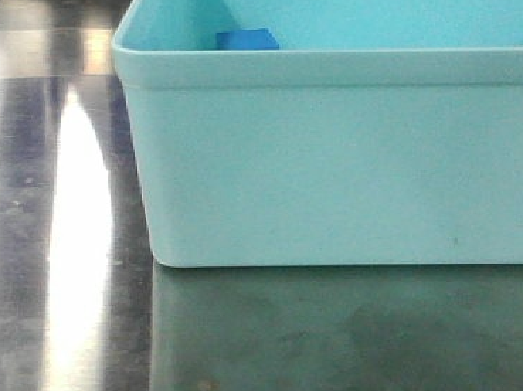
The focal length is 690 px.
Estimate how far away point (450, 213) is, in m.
0.28
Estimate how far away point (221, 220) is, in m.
0.28
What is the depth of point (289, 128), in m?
0.26
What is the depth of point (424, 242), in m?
0.28
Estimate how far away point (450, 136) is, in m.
0.27
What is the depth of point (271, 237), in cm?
28.3
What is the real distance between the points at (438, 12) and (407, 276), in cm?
23.6
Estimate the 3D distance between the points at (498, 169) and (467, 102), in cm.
3.4
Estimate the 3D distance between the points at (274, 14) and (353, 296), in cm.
23.8
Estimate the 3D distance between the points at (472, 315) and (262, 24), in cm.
25.2
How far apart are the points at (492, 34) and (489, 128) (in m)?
0.24
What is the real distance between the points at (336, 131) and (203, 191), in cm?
5.8
